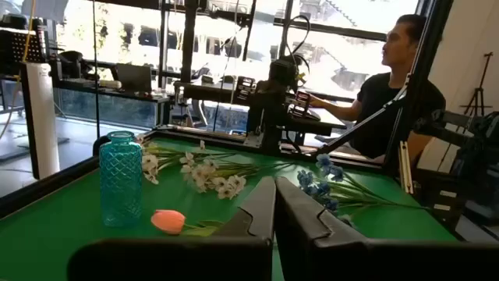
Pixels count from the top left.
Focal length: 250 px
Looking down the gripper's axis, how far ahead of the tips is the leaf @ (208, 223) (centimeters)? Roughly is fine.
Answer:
23 centimeters.
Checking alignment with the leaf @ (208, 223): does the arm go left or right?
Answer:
That's left.
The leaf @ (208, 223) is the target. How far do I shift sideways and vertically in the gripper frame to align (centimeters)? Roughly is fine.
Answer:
Shift 8 centimeters to the left and 20 centimeters down.
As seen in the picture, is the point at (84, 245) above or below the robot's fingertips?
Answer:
The point at (84, 245) appears below the robot's fingertips in the picture.
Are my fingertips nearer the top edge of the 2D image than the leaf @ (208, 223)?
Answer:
Yes.
